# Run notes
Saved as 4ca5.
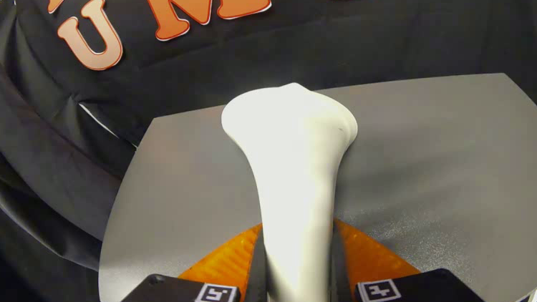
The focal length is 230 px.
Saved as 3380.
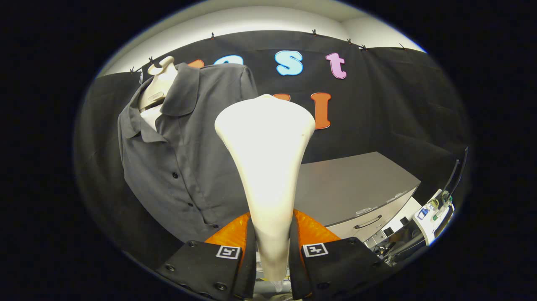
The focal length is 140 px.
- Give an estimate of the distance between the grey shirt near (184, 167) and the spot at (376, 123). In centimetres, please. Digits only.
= 146.8
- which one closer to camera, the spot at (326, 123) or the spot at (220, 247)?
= spot at (220, 247)
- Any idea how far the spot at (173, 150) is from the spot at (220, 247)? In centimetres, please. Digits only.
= 27.1
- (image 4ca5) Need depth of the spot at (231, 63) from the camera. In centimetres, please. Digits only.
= 70.3
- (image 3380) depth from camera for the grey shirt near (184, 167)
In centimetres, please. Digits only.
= 26.2
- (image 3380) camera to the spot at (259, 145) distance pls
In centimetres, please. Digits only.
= 10.7
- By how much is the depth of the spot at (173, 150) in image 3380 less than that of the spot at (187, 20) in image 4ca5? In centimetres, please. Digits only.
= 30.4
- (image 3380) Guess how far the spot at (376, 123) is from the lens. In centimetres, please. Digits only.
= 99.4
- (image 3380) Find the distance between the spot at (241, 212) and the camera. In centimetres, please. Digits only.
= 32.8
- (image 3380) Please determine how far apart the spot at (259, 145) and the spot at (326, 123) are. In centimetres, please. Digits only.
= 106.7
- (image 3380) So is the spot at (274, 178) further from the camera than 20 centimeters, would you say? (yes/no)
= no
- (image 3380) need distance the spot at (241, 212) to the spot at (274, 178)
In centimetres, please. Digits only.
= 28.9
